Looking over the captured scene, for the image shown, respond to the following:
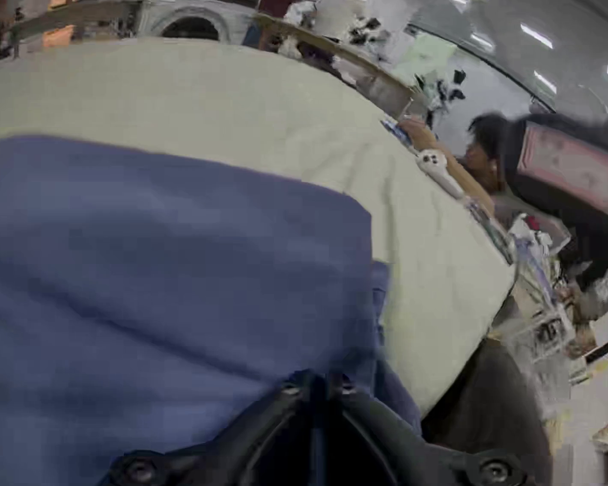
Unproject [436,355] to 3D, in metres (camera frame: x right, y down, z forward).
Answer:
(0.119, 0.099, 0.182)

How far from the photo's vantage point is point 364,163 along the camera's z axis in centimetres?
33.4

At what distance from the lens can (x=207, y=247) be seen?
121 millimetres

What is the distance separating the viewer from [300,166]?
0.809ft

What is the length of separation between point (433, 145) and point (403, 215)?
1.649 ft

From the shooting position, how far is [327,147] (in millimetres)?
313

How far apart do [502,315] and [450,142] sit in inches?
125.99

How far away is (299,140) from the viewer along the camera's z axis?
11.45 inches

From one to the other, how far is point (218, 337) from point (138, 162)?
0.404 ft

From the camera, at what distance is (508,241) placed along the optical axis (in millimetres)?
509

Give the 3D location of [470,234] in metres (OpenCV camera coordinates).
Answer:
(0.299, -0.022, 0.374)

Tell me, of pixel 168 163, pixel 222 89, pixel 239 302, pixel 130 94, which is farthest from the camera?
pixel 222 89

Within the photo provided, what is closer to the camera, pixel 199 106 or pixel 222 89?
pixel 199 106

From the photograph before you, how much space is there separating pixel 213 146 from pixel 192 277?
0.15 metres

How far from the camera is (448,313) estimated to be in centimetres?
21.8

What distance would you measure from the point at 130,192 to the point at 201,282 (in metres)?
0.07

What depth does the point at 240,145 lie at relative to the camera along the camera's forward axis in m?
0.23

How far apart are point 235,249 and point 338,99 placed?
0.64 m

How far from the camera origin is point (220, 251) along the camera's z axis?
0.406 ft

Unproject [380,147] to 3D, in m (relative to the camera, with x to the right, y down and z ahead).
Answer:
(0.146, -0.188, 0.437)

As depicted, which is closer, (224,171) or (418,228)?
(224,171)

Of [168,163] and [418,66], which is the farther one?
[418,66]

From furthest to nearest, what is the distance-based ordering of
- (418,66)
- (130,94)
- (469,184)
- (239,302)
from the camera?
(418,66) → (469,184) → (130,94) → (239,302)
